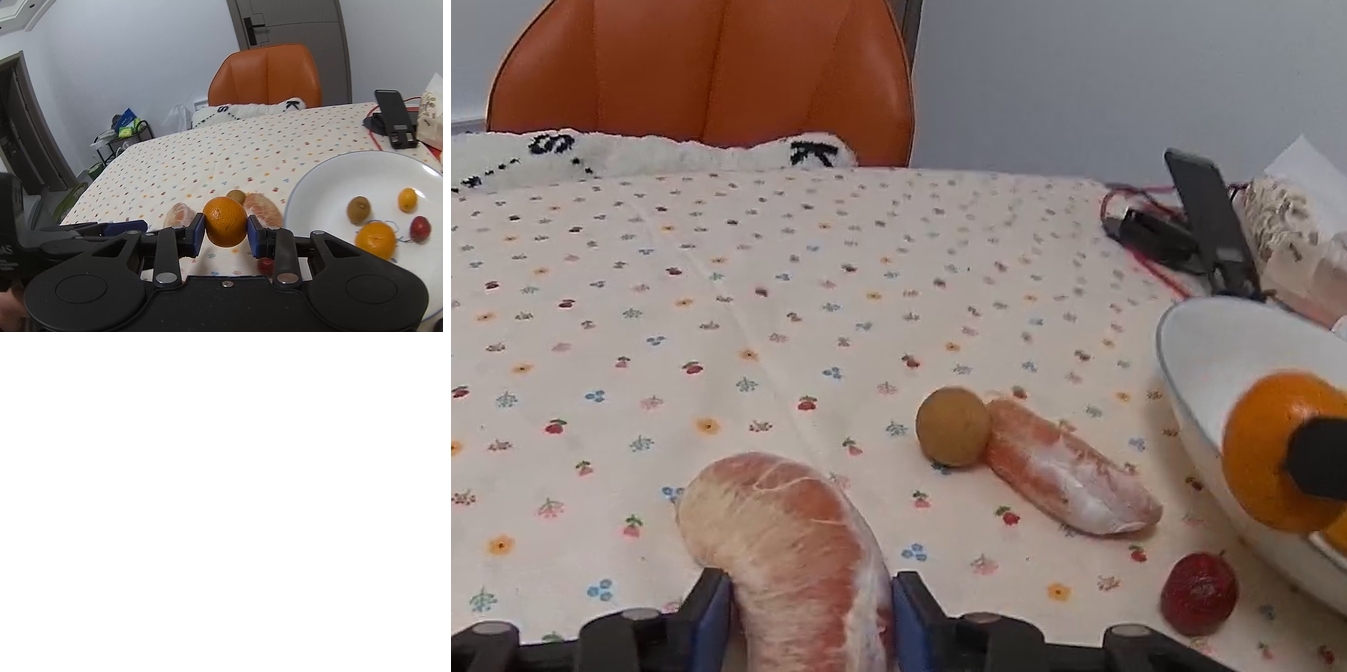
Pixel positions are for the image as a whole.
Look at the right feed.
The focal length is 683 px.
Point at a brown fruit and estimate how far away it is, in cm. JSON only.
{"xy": [952, 427], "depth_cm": 21.7}
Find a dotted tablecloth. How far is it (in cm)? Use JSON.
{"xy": [455, 362], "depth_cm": 24.1}
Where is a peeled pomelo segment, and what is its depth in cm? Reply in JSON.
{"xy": [798, 582], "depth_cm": 14.7}
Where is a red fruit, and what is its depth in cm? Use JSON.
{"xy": [1197, 592], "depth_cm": 17.0}
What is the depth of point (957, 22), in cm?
142.2
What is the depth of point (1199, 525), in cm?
21.5
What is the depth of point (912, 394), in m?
0.257
